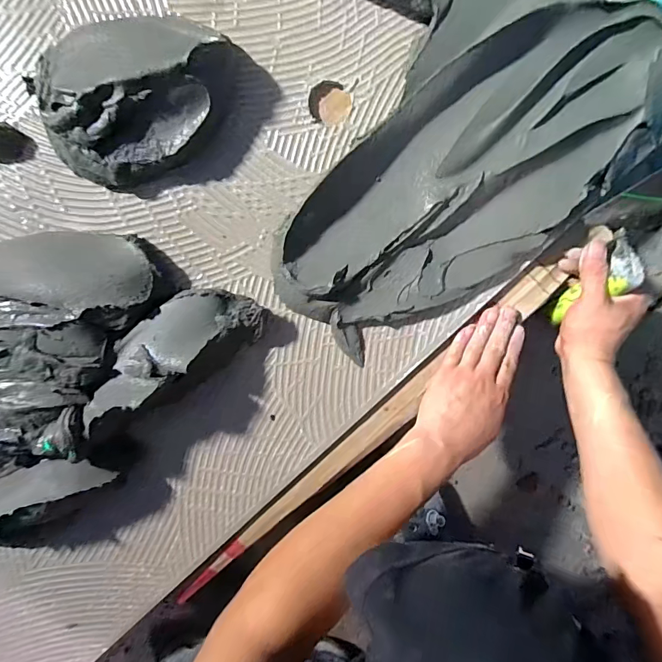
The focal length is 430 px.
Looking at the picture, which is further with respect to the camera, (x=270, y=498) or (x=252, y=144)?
(x=270, y=498)

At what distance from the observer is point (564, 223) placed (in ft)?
1.51

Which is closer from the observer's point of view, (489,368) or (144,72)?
(144,72)

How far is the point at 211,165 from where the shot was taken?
447 millimetres

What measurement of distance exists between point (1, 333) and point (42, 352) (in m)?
0.04

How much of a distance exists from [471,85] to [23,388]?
0.53 m

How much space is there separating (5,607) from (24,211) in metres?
0.45

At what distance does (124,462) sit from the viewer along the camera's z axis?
18.49 inches

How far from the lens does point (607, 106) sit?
43.9 cm

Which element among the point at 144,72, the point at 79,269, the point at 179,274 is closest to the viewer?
the point at 144,72

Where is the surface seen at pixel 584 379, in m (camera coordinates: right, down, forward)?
(0.264, 0.051, 0.444)

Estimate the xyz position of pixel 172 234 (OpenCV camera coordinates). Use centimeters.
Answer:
(-17.0, -10.3, 45.6)

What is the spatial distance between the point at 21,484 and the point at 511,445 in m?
0.60

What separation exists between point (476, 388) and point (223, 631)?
310 mm

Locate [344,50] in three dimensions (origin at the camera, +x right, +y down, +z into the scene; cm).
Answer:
(1.4, -29.0, 44.0)

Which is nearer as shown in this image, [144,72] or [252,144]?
[144,72]

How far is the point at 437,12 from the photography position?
0.42 meters

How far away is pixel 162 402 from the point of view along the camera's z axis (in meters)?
0.47

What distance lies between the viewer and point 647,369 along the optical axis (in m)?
0.59

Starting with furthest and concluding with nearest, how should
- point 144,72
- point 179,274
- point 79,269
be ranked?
1. point 179,274
2. point 79,269
3. point 144,72

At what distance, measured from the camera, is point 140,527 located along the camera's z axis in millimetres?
489

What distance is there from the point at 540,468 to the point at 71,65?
73.3 cm

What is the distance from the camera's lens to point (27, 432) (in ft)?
1.31
